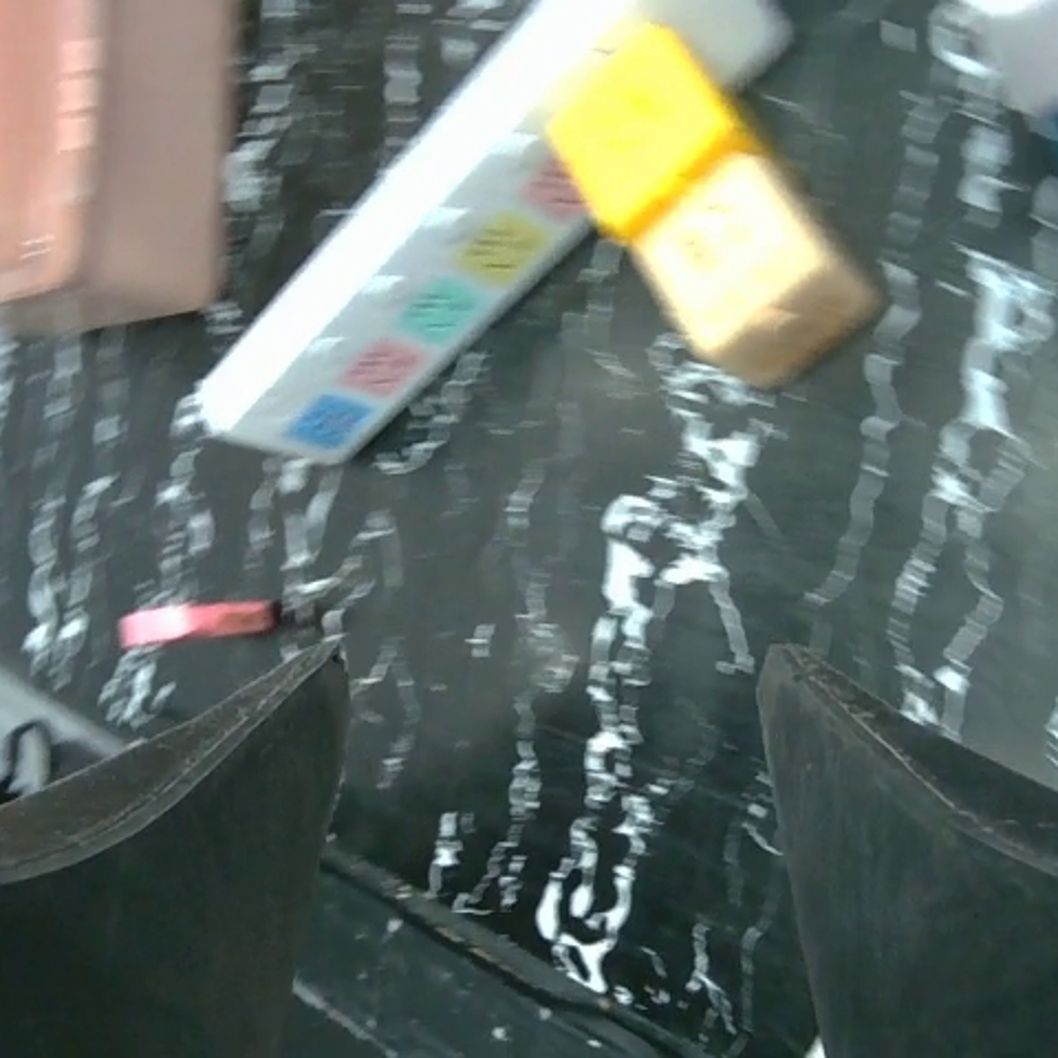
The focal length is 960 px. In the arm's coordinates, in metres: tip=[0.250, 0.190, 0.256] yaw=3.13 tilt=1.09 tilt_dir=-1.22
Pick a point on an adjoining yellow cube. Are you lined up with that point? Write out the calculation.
Adjoining yellow cube: at (649, 126)
Where the gripper would land if it went straight down: (927, 642)
Offset right in the picture ≈ -0.072 m
Offset up in the picture ≈ 0.189 m
Picture right, in the arm's axes = (cos(yaw), sin(yaw)) = (cos(3.13), sin(3.13)) = (-1.000, 0.012)
Picture up, in the arm's axes = (-sin(yaw), cos(yaw)) = (-0.012, -1.000)
Move = offset right × picture right + offset up × picture up = -0.072 × (-1.000, 0.012) + 0.189 × (-0.012, -1.000) = (0.070, -0.190) m
Goal = tip + move = (0.250, 0.190) + (0.070, -0.190) = (0.320, 0.000) m
Length of the move = √(0.070² + (-0.190)²) = 0.202 m
Lined up (within 0.02 m)? 0.202 ≥ 0.02, so no
